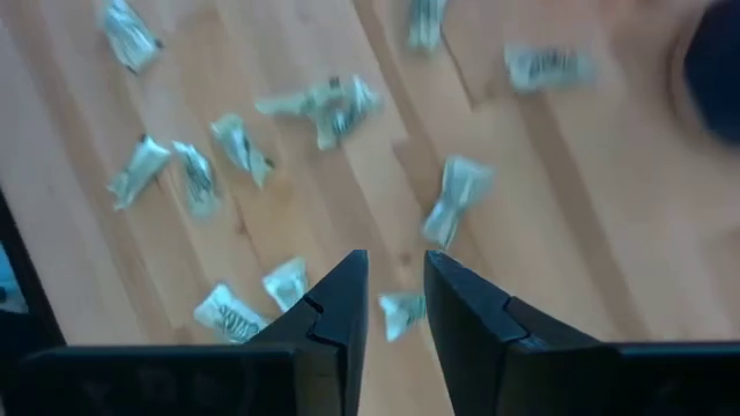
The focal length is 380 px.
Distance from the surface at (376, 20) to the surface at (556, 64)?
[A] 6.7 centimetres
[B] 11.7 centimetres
B
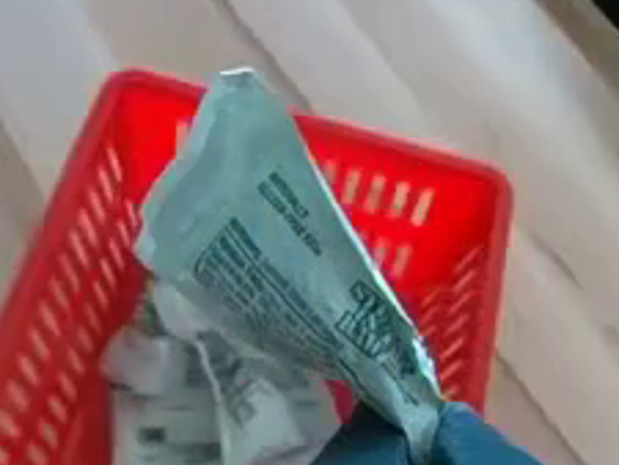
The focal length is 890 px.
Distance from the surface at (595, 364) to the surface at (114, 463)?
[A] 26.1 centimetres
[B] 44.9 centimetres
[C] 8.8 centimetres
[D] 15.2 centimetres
D
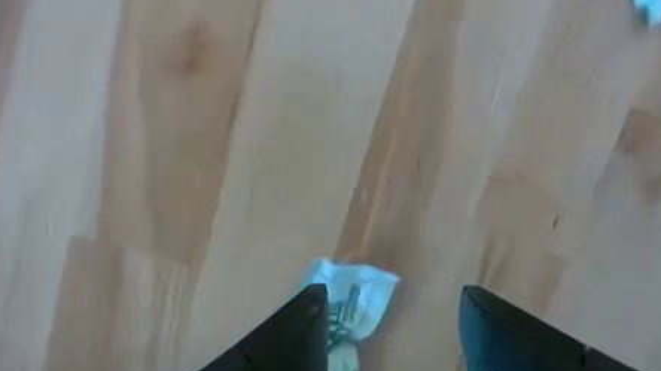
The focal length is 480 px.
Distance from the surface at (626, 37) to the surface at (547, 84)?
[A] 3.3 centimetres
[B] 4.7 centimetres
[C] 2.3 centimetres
A
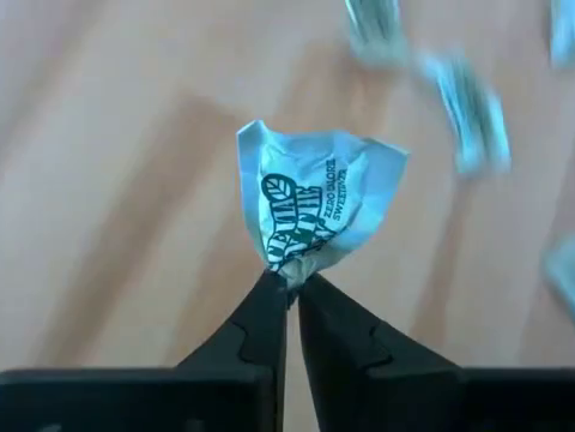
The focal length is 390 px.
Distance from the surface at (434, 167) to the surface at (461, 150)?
1.4 centimetres
